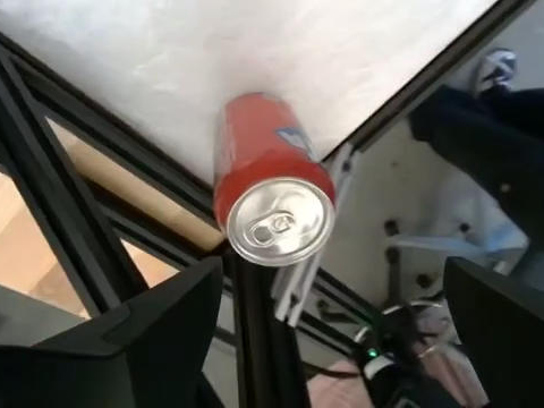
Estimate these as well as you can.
Of the point at 160,241 and the red can at 268,181, which one is farther from the camera? Answer: The point at 160,241.
Estimate the extra distance from the camera to the point at 393,130 compared with the point at 103,19. Use centimeters. Answer: ~8.3 centimetres.
What distance separates the point at 35,193 from the camera (centimeters)? Answer: ~20.4 centimetres.
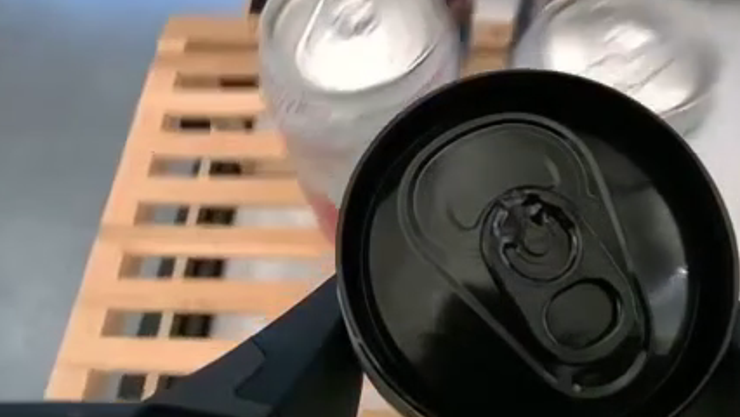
Of the black-topped can at 537,284 and the point at 134,350, which one is farther from the camera? Answer: The point at 134,350.
Estimate the extra distance from the camera to the point at 707,86 compared with the point at 681,230. Use centimeters. Answer: ~7.6 centimetres.
What distance separates the point at 631,266 from the camera (centimeters)? Answer: ~7.3 centimetres.
